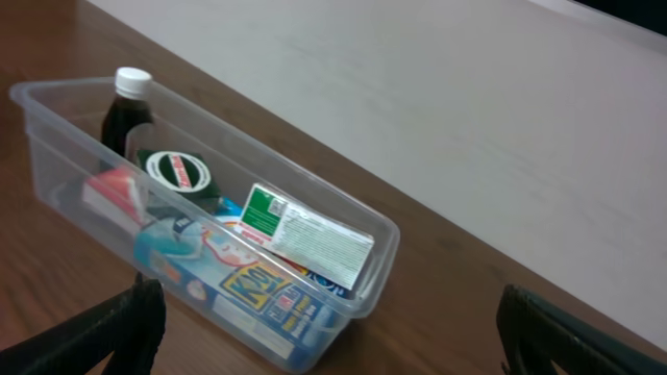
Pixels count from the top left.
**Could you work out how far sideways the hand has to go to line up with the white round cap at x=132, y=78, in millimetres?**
left 181 mm

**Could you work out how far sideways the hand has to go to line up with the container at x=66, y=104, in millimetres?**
left 231 mm

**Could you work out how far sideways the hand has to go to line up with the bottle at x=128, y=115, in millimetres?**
left 194 mm

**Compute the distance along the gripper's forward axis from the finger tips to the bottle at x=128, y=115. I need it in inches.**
9.7 in

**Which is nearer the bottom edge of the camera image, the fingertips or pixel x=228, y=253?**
the fingertips

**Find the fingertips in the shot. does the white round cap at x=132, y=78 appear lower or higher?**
higher

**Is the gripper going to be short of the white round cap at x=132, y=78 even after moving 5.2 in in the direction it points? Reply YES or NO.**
YES

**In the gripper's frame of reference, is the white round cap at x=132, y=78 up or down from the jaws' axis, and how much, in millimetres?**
up 33 mm

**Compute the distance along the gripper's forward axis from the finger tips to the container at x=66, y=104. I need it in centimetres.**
22.1 cm

